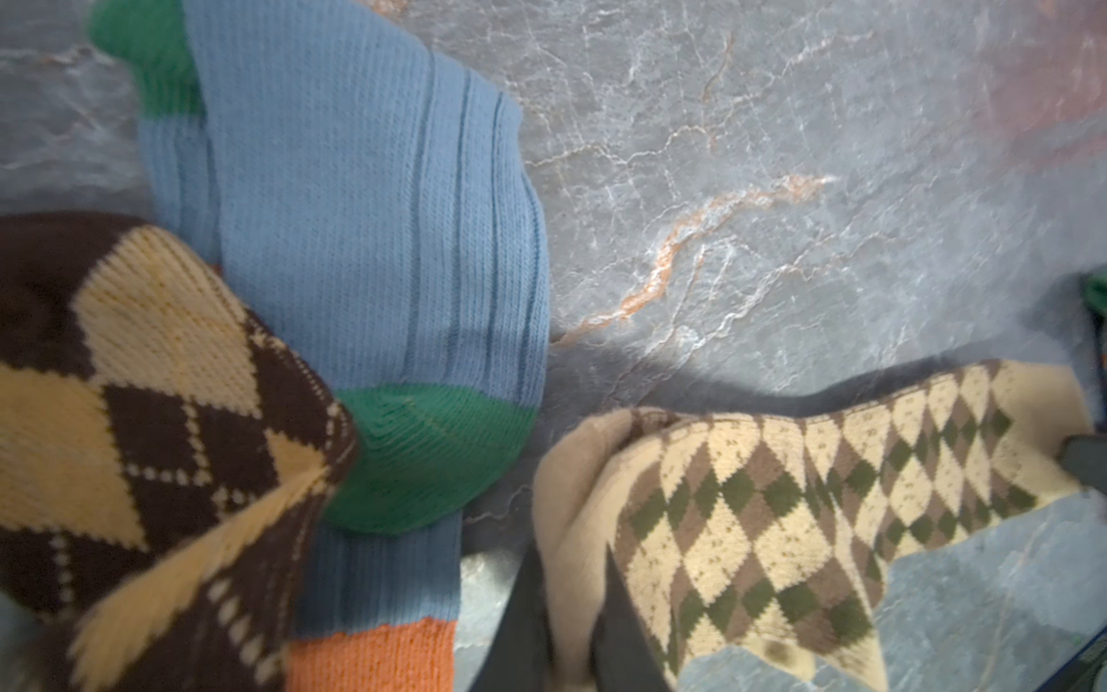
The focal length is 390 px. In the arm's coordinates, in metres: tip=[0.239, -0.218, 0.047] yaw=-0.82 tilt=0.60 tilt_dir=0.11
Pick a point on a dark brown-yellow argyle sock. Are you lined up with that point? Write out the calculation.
Dark brown-yellow argyle sock: at (149, 390)
Where the gripper would land if it went straight down: (520, 508)
Gap right in the picture ≈ -0.086 m
Gap up in the picture ≈ 0.041 m
Picture right, in the arm's axes = (cos(yaw), sin(yaw)) = (cos(-0.82), sin(-0.82)) = (0.682, -0.731)
Picture up, in the arm's axes = (-sin(yaw), cos(yaw)) = (0.731, 0.682)
Move = gap right · picture right + gap up · picture up = -0.086 · (0.682, -0.731) + 0.041 · (0.731, 0.682) = (-0.029, 0.091) m
Target = tip + move = (0.239, -0.218) + (-0.029, 0.091) = (0.210, -0.127) m
Distance to move = √((-0.029)² + 0.091²) = 0.096 m
Lined up (within 0.02 m)? 0.096 ≥ 0.02, so no
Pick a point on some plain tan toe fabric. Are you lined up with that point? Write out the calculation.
Plain tan toe fabric: at (565, 610)
Where the gripper would land if it went straight down: (520, 508)
Gap right in the picture ≈ -0.008 m, ignoring height (the point only appears right of the landing spot because of the viewpoint)
Gap up in the picture ≈ 0.005 m, ignoring height (the point only appears below the landing spot because of the viewpoint)
Picture right, in the arm's axes = (cos(yaw), sin(yaw)) = (cos(-0.82), sin(-0.82)) = (0.682, -0.731)
Picture up, in the arm's axes = (-sin(yaw), cos(yaw)) = (0.731, 0.682)
Move = gap right · picture right + gap up · picture up = -0.008 · (0.682, -0.731) + 0.005 · (0.731, 0.682) = (-0.002, 0.009) m
Target = tip + move = (0.239, -0.218) + (-0.002, 0.009) = (0.237, -0.209) m
Distance to move = √((-0.002)² + 0.009²) = 0.009 m
Lined up (within 0.02 m)? 0.009 < 0.02, so yes
